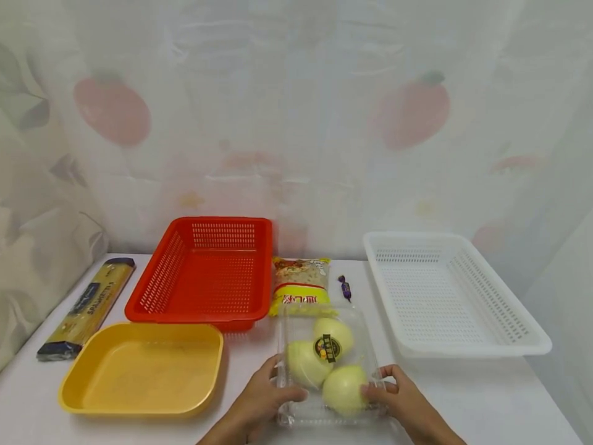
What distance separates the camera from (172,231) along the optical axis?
0.744 m

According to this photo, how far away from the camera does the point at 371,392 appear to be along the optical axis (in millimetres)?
434

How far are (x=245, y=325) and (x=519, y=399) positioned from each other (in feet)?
1.747

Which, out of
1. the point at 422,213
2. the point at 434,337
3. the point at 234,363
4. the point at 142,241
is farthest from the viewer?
the point at 142,241

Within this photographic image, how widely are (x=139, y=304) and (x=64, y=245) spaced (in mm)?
266

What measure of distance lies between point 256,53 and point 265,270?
0.478 metres

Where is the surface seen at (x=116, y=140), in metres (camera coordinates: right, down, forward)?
(-0.420, -0.212, 0.660)

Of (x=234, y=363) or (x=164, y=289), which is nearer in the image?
(x=234, y=363)

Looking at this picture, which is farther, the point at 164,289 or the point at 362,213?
the point at 362,213

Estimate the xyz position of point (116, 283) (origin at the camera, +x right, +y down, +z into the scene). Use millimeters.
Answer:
(-437, 163, 688)

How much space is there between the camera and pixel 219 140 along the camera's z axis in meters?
0.657

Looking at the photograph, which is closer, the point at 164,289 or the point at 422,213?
the point at 164,289

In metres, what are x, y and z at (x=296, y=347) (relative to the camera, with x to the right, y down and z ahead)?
(0.000, 0.245, 0.514)

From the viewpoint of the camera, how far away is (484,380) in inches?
22.30

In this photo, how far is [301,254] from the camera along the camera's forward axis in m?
0.883

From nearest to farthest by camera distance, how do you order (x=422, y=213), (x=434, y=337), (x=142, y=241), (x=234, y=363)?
1. (x=234, y=363)
2. (x=434, y=337)
3. (x=422, y=213)
4. (x=142, y=241)

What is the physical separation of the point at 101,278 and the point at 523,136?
1.035 m

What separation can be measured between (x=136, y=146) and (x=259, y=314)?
0.512 meters

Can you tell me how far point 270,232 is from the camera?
0.765 m

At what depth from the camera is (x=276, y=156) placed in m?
0.670

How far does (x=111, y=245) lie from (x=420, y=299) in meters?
0.880

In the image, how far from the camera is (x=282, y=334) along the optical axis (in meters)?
0.536

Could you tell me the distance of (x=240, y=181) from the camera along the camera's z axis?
72.2 cm
